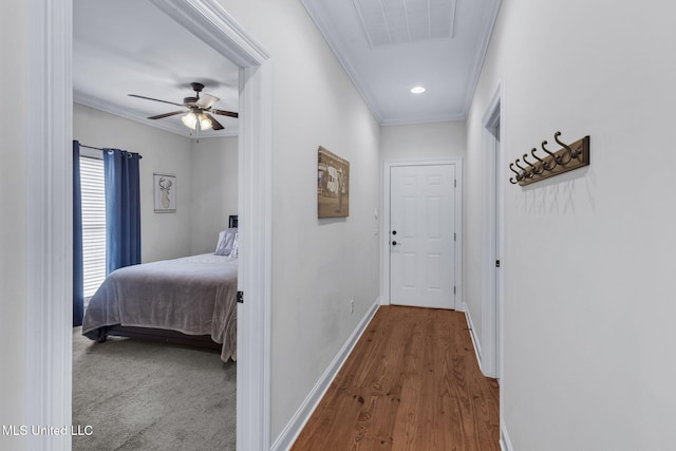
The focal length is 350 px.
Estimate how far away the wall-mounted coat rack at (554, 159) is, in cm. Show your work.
Endpoints: (509, 169), (590, 143)
True size: about 25.5 cm
Apparent size = sqrt((590 - 509)^2 + (169 - 143)^2) = 85 px
Distance from the camera = focal length * true size / apparent size = 350 * 25.5 / 85 = 105.0 cm
